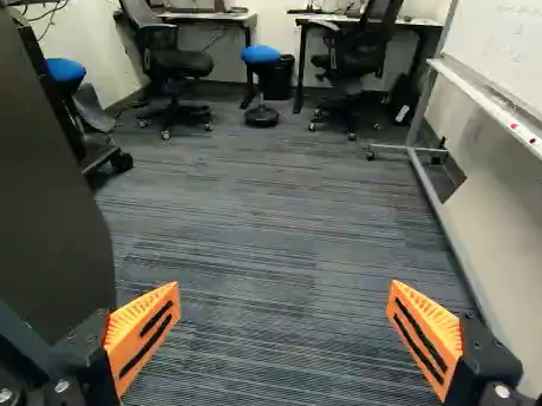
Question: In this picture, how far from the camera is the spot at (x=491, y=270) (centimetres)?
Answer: Estimated at 109.8cm.

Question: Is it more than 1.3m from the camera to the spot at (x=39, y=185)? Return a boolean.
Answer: false

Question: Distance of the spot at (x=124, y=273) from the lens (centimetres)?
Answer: Maybe 124.3cm.

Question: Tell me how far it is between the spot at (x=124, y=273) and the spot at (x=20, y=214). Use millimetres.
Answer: approx 703mm

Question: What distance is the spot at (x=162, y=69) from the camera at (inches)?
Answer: It's about 83.3in away.

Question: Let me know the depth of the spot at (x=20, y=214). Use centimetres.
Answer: 61.2cm.

